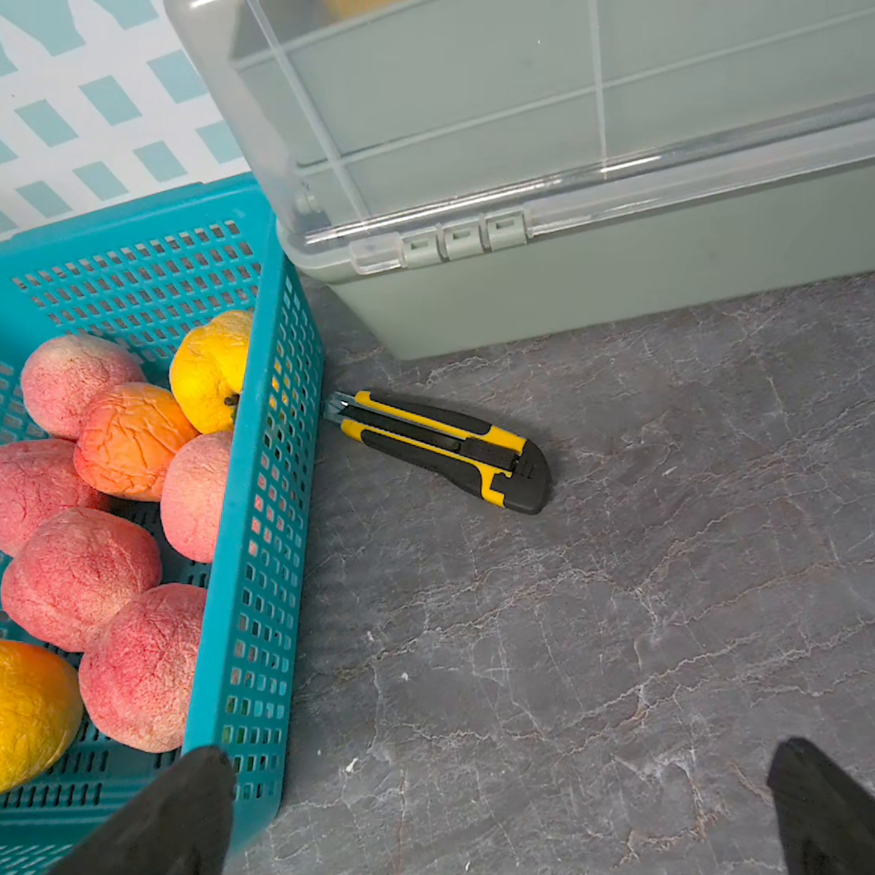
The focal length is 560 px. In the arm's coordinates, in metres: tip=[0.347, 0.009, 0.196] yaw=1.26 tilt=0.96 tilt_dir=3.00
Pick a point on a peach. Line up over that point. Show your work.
Peach: pixel (83, 569)
Where the gripper would land: (594, 786)
Offset right in the picture ≈ -0.255 m
Offset up in the picture ≈ 0.092 m
Picture right, in the arm's axes = (cos(yaw), sin(yaw)) = (cos(1.26), sin(1.26)) = (0.306, 0.952)
Picture up, in the arm's axes = (-sin(yaw), cos(yaw)) = (-0.952, 0.306)
Move = offset right × picture right + offset up × picture up = -0.255 × (0.306, 0.952) + 0.092 × (-0.952, 0.306) = (-0.166, -0.215) m
Goal = tip + move = (0.347, 0.009) + (-0.166, -0.215) = (0.181, -0.206) m
Distance to move = √((-0.166)² + (-0.215)²) = 0.272 m
Already lined up (within 0.02 m)? 0.272 ≥ 0.02, so no
